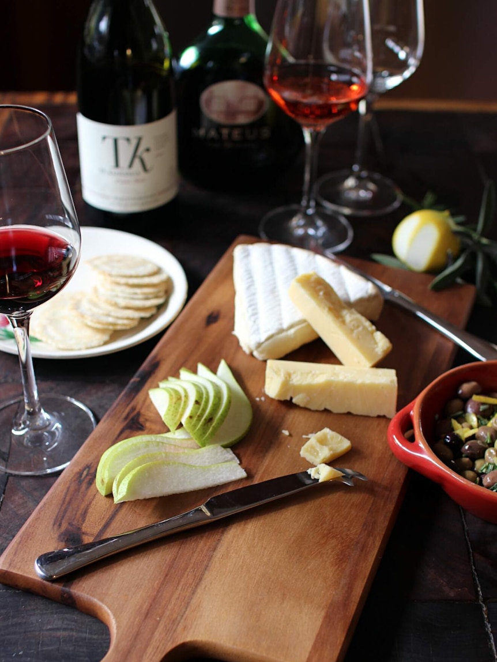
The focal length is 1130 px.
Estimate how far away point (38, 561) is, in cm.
67.4
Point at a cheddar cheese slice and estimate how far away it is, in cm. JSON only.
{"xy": [333, 386], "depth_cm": 77.6}
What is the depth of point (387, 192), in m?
1.090
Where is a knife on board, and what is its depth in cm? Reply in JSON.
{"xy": [183, 519], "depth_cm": 69.2}
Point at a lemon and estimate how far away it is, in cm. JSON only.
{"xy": [425, 240], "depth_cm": 93.8}
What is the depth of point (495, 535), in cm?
72.3
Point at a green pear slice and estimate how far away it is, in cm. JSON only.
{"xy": [174, 479], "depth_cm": 71.8}
